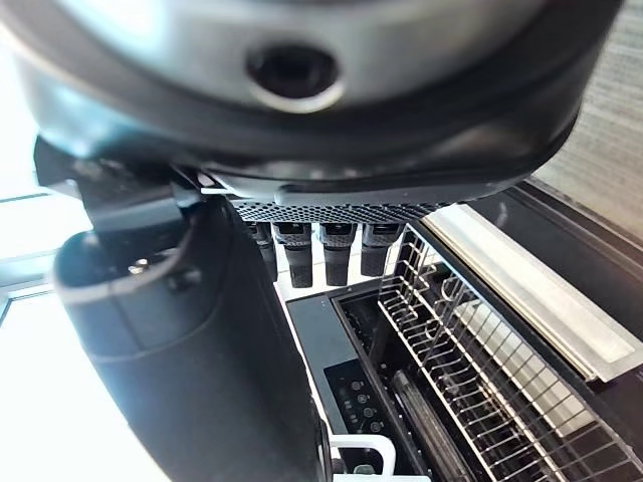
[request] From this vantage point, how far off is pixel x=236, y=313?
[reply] Roughly 0.056 m from the viewpoint.
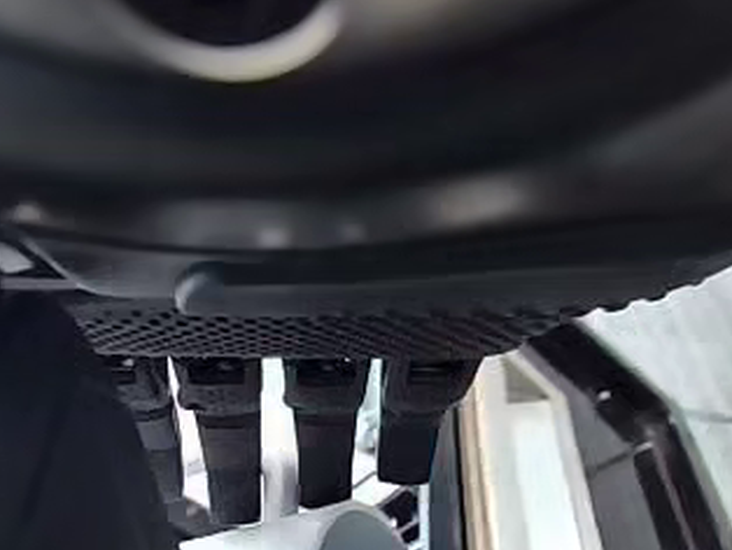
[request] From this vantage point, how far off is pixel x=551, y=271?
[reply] Roughly 0.068 m from the viewpoint.
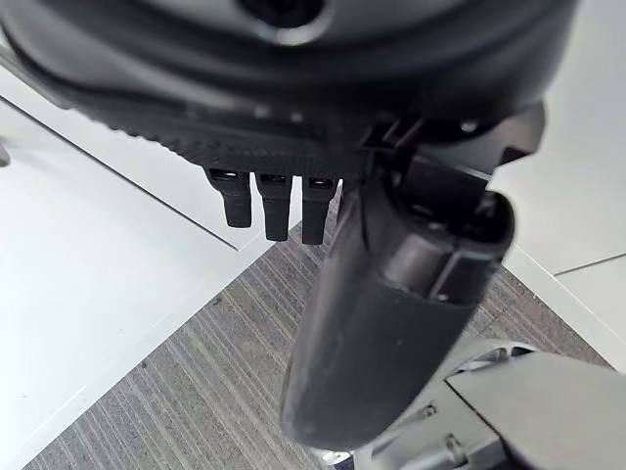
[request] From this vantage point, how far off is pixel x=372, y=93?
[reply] Roughly 0.048 m from the viewpoint.
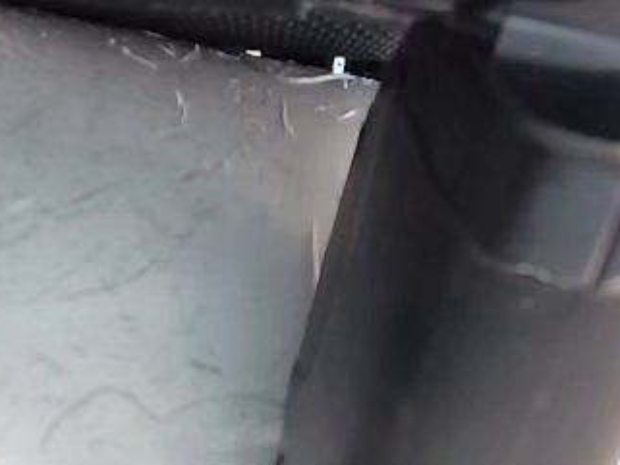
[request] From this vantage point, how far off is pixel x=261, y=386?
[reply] Roughly 0.083 m from the viewpoint.
